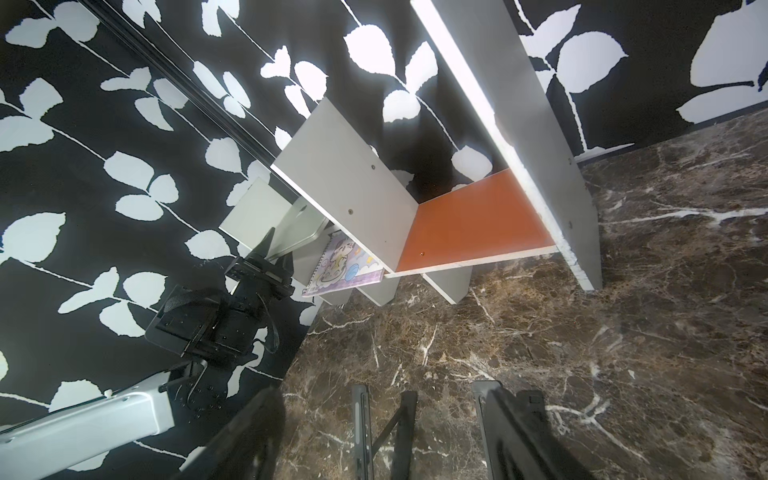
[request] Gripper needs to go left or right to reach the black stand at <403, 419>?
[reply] Confirmed: right.
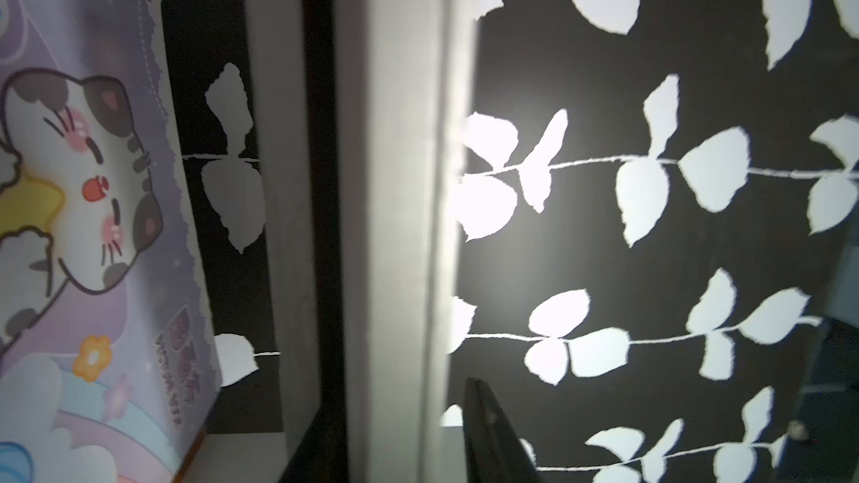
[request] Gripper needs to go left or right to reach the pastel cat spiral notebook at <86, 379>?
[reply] Confirmed: left.
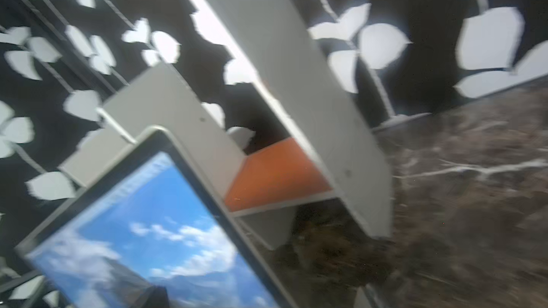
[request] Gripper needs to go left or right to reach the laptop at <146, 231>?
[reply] Confirmed: left.
